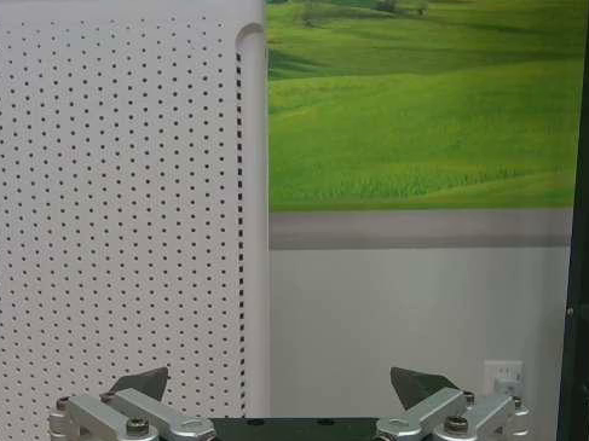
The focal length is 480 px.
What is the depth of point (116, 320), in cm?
56.5
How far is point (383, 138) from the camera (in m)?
1.02
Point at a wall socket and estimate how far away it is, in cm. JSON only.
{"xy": [502, 375], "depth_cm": 106.5}
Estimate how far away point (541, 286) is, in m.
1.04
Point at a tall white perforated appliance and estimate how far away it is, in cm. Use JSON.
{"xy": [67, 155], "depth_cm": 54.0}
